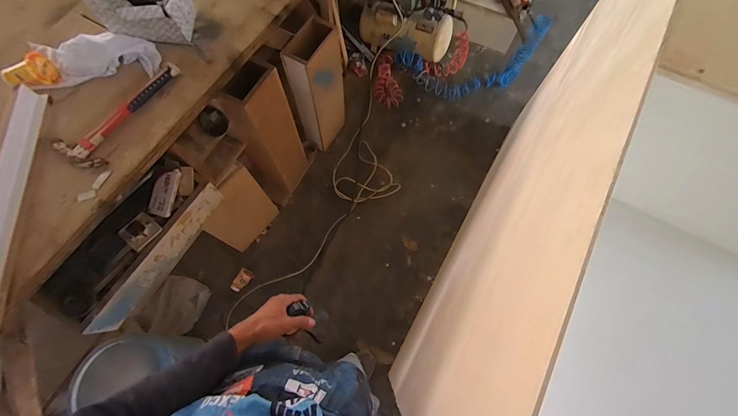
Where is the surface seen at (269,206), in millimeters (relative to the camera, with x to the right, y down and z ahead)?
(-442, -5, 1407)

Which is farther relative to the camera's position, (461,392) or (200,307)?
(200,307)

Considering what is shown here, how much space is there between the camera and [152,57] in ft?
2.670

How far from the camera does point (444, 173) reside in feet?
5.271

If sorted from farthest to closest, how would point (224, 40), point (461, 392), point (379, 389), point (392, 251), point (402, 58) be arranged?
1. point (402, 58)
2. point (392, 251)
3. point (379, 389)
4. point (224, 40)
5. point (461, 392)

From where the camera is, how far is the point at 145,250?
2.690ft

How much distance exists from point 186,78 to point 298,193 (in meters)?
0.792

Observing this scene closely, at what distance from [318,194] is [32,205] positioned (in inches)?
38.81

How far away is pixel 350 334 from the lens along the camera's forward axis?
4.523ft

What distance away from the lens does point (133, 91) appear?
2.519ft

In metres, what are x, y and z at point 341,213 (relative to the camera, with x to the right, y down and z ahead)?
(-0.130, 0.027, 1.493)

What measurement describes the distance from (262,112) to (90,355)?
3.097 ft

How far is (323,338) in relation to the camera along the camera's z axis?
52.27 inches

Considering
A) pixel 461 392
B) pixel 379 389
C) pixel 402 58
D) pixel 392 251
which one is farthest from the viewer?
pixel 402 58

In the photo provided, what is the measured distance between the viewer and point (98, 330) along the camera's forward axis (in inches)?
31.13

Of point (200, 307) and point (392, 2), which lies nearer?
point (200, 307)

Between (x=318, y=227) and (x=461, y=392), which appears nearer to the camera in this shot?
(x=461, y=392)

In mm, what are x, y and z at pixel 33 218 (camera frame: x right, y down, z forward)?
(-689, 21, 650)

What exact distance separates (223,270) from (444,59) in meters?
1.556

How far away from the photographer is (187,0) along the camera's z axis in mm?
782

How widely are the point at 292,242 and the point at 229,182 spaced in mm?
463

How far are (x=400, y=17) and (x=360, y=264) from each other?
122.8 centimetres

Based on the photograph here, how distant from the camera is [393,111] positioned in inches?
66.75
